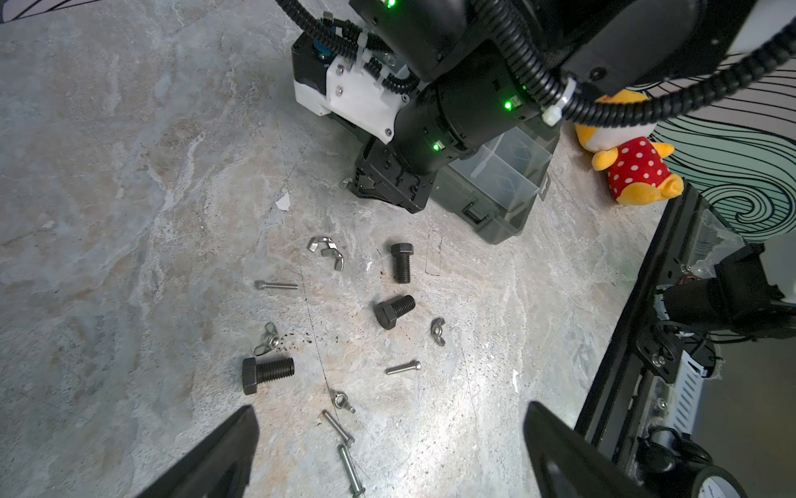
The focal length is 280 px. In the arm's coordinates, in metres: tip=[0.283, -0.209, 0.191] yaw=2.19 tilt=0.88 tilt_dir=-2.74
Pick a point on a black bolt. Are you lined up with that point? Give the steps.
Black bolt: at (258, 372)
Spot straight below the gripper: (342, 387)
Gap right in the image ≈ -0.071 m
Gap up in the image ≈ 0.012 m
Image right, in the arm's axes = (cos(yaw), sin(yaw)) = (cos(2.19), sin(2.19)) = (-0.580, 0.814)
Image up, in the arm's axes = (-sin(yaw), cos(yaw)) = (-0.814, -0.580)
Move = gap right × image right + gap up × image up = -0.071 × (-0.580, 0.814) + 0.012 × (-0.814, -0.580) = (0.031, -0.065) m
Target = tip + move = (0.283, -0.209) + (0.031, -0.065) = (0.314, -0.274) m
Distance to move = √(0.031² + (-0.065)²) = 0.072 m
Lined up (within 0.02 m)? 0.072 ≥ 0.02, so no
